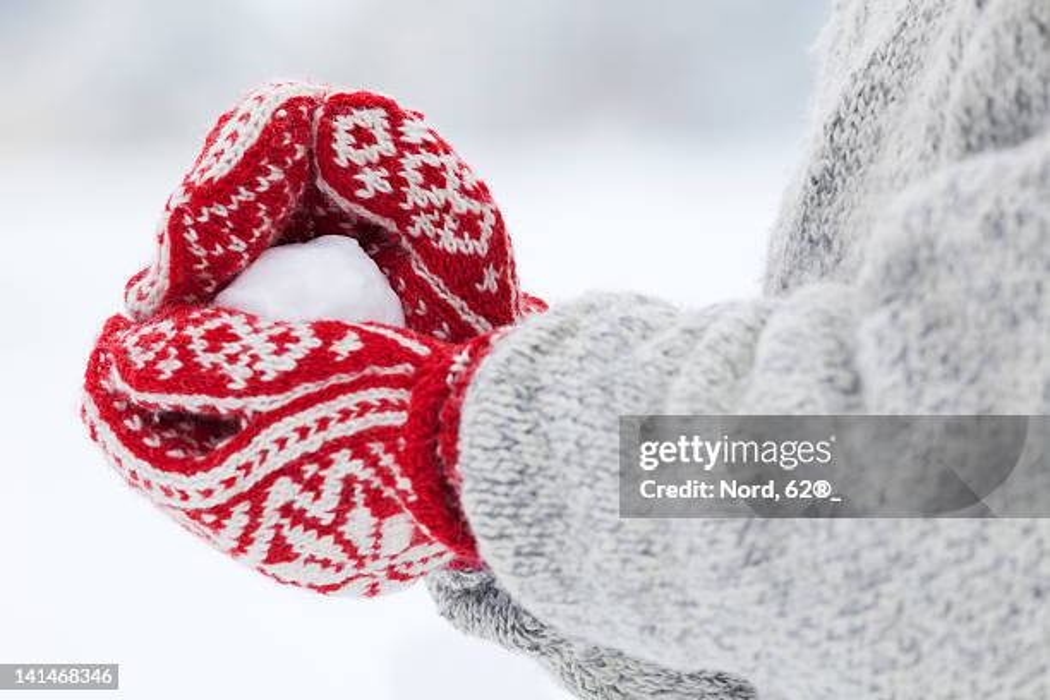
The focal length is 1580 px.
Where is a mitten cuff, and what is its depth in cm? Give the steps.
Position in the image: (441, 446)
Endpoints: (438, 541), (450, 347)
Size in the image = sqrt((450 - 438)**2 + (541 - 347)**2) = 194 px
True size ~ 7.5 cm
Distance from the camera = focal length * true size / size in the image = 1580 * 7.5 / 194 = 61.1 cm
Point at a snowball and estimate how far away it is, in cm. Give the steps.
Position in the image: (314, 285)
Endpoints: (222, 290), (397, 295)
Size in the image = sqrt((397 - 222)**2 + (295 - 290)**2) = 175 px
True size ~ 7.6 cm
Distance from the camera = focal length * true size / size in the image = 1580 * 7.6 / 175 = 68.6 cm
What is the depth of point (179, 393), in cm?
64.7
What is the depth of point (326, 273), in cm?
68.3
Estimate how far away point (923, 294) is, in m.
0.513
